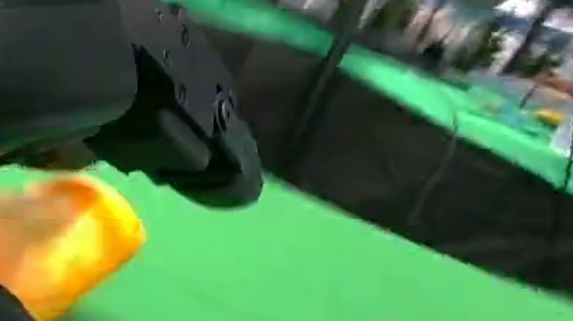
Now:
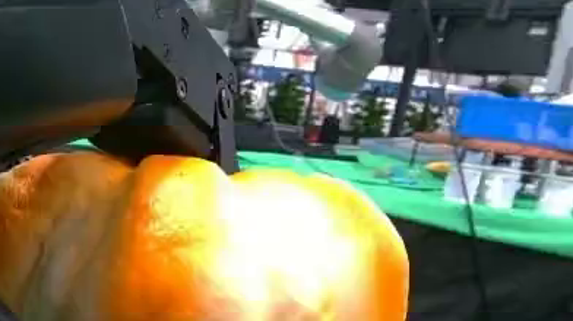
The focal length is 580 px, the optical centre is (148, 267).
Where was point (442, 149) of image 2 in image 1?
[558, 98]
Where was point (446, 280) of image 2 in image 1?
[520, 227]
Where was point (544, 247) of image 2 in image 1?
out of view
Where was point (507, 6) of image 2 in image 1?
out of view
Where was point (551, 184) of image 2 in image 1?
out of view
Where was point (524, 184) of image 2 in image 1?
out of view
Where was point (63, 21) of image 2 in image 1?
on the gripper
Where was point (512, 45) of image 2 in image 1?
out of view
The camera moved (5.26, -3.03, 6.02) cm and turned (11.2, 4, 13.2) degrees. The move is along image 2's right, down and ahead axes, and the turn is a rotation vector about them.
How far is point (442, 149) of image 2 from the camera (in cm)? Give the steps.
Same point in image 1: (558, 98)
Lens distortion: too large to triangulate
Depth ≈ 125.4 cm
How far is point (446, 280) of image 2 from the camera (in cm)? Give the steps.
Same point in image 1: (520, 227)
Lens distortion: too large to triangulate
Depth ≈ 91.7 cm
